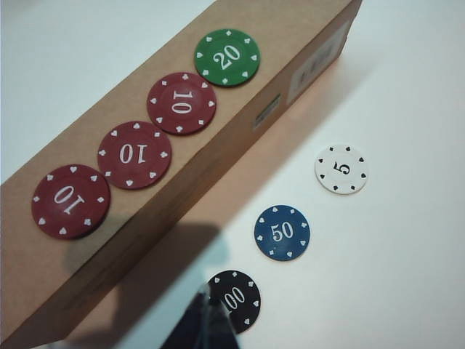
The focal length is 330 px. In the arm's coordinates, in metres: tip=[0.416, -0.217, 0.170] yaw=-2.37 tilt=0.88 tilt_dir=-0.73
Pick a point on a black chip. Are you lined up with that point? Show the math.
Black chip: pixel (235, 300)
Where the gripper would land if lowered straight down: (237, 305)
Gap right in the picture: about -0.001 m
Gap up in the picture: about 0.003 m
Picture right, in the arm's axes = (cos(yaw), sin(yaw)) = (cos(-2.37), sin(-2.37)) = (-0.717, -0.697)
Picture up, in the arm's axes = (-sin(yaw), cos(yaw)) = (0.697, -0.717)
Move = gap right * picture right + gap up * picture up = -0.001 * (-0.717, -0.697) + 0.003 * (0.697, -0.717) = (0.003, -0.001) m
Target = tip + move = (0.416, -0.217) + (0.003, -0.001) = (0.419, -0.218) m
Distance to move = sqrt(0.003^2 + (-0.001)^2) = 0.003 m
Lined up (within 0.02 m)? 0.003 < 0.02, so yes
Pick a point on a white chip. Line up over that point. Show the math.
White chip: pixel (341, 169)
Where the gripper would land if lowered straight down: (237, 305)
Gap right in the picture: about 0.074 m
Gap up in the picture: about 0.095 m
Picture right, in the arm's axes = (cos(yaw), sin(yaw)) = (cos(-2.37), sin(-2.37)) = (-0.717, -0.697)
Picture up, in the arm's axes = (-sin(yaw), cos(yaw)) = (0.697, -0.717)
Move = gap right * picture right + gap up * picture up = 0.074 * (-0.717, -0.697) + 0.095 * (0.697, -0.717) = (0.013, -0.120) m
Target = tip + move = (0.416, -0.217) + (0.013, -0.120) = (0.429, -0.337) m
Distance to move = sqrt(0.013^2 + (-0.120)^2) = 0.121 m
Already lined up (within 0.02 m)? 0.121 >= 0.02, so no
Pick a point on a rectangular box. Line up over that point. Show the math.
Rectangular box: pixel (190, 169)
Where the gripper would land if lowered straight down: (237, 305)
Gap right in the picture: about -0.024 m
Gap up in the picture: about 0.070 m
Picture right, in the arm's axes = (cos(yaw), sin(yaw)) = (cos(-2.37), sin(-2.37)) = (-0.717, -0.697)
Picture up, in the arm's axes = (-sin(yaw), cos(yaw)) = (0.697, -0.717)
Move = gap right * picture right + gap up * picture up = -0.024 * (-0.717, -0.697) + 0.070 * (0.697, -0.717) = (0.066, -0.033) m
Target = tip + move = (0.416, -0.217) + (0.066, -0.033) = (0.482, -0.250) m
Distance to move = sqrt(0.066^2 + (-0.033)^2) = 0.074 m
Already lined up (within 0.02 m)? 0.074 >= 0.02, so no
